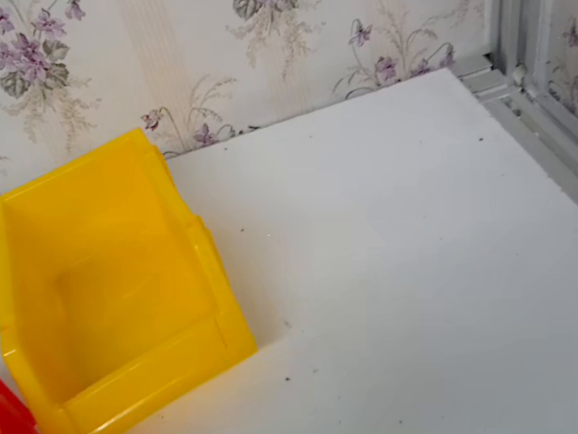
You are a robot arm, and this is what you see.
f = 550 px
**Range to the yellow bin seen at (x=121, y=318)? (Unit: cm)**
Roughly 38.2 cm from the viewpoint.

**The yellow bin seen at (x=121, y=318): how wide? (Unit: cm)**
12.3 cm

